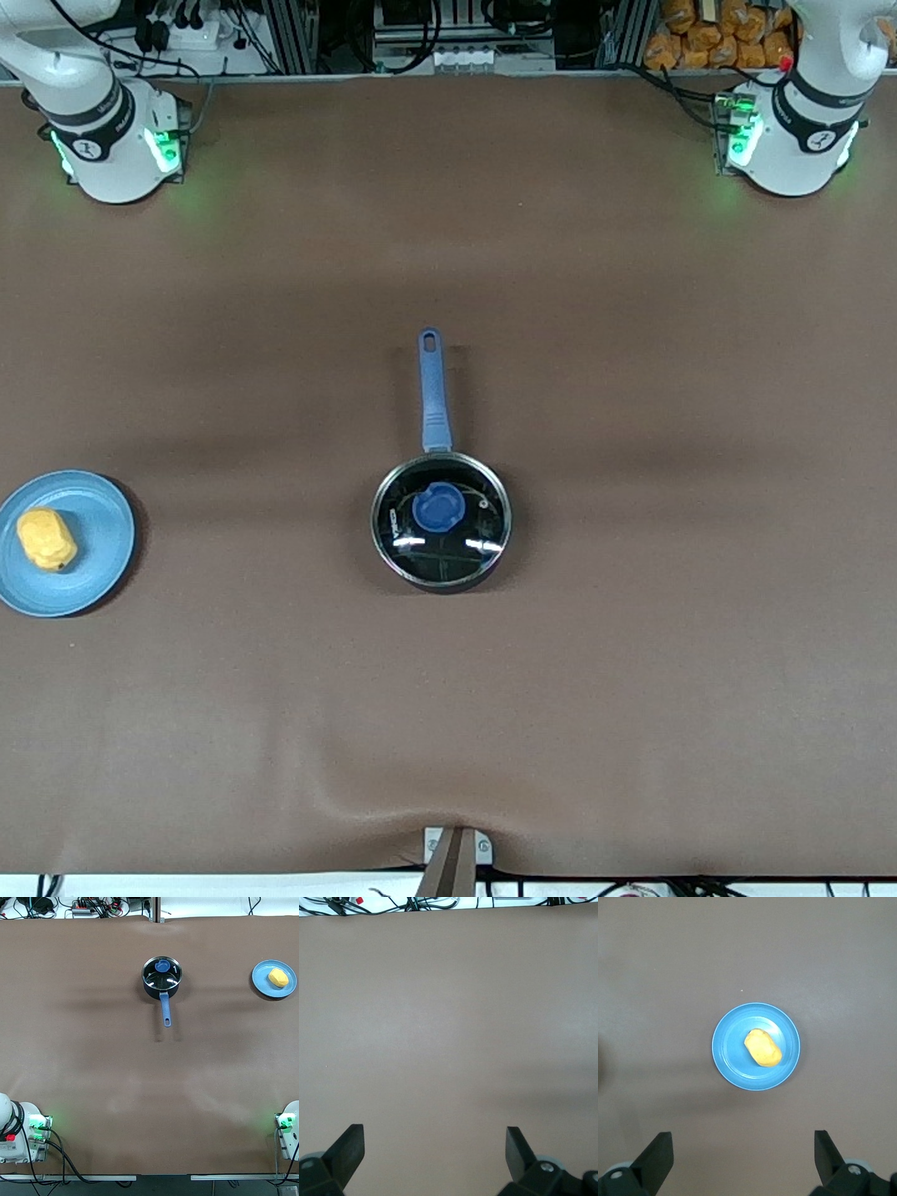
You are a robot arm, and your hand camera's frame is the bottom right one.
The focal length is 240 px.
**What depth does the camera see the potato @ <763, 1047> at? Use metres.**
0.502 m

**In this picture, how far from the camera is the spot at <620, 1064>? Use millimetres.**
591 mm

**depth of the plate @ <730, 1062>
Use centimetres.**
56.0 cm

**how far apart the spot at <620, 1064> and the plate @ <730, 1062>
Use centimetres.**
26.7 cm

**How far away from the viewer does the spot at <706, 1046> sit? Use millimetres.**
569 mm

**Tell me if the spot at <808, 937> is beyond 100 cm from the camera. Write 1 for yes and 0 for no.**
0

